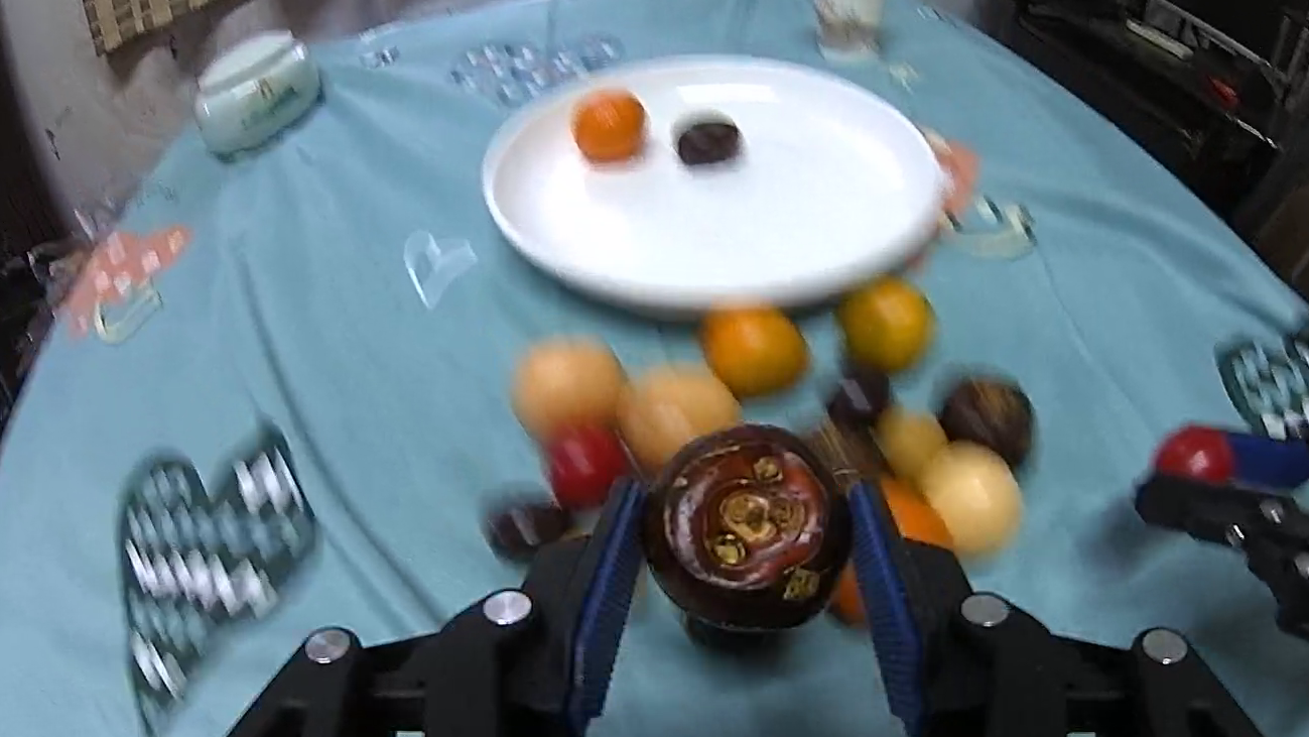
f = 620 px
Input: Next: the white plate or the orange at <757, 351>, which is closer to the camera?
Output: The orange.
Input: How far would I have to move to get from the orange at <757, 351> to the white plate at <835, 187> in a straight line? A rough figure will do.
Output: About 159 millimeters, straight-line.
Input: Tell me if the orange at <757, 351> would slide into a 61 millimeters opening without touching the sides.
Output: Yes
